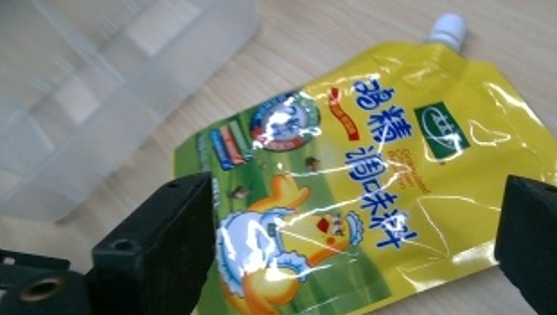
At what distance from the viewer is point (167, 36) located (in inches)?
13.19

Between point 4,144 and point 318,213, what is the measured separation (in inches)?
10.52

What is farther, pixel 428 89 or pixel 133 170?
pixel 133 170

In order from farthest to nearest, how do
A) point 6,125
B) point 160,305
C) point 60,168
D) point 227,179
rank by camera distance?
point 6,125 → point 60,168 → point 227,179 → point 160,305

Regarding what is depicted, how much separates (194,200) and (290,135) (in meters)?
0.143

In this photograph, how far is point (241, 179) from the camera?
8.68 inches

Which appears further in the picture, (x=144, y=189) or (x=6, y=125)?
(x=6, y=125)

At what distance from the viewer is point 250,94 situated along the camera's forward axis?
0.909 feet

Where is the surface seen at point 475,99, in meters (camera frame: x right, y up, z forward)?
(0.109, 0.032, 0.206)

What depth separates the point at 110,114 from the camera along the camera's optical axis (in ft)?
0.818

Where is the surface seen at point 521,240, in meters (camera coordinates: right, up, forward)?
(0.056, -0.019, 0.084)

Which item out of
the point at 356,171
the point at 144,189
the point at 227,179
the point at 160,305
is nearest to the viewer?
the point at 160,305

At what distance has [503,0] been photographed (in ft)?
0.779

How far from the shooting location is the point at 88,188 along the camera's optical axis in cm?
27.6

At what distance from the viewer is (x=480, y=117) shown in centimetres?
20.0

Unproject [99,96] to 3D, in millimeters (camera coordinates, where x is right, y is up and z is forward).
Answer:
(-143, 49, 330)

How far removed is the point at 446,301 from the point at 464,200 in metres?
0.049

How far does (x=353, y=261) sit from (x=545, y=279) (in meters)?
0.112

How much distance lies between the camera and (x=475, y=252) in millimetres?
168

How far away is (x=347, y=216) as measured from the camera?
196mm

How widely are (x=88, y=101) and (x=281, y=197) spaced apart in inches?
8.23

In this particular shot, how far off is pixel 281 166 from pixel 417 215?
0.077 metres

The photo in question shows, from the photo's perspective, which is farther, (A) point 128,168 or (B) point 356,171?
(A) point 128,168
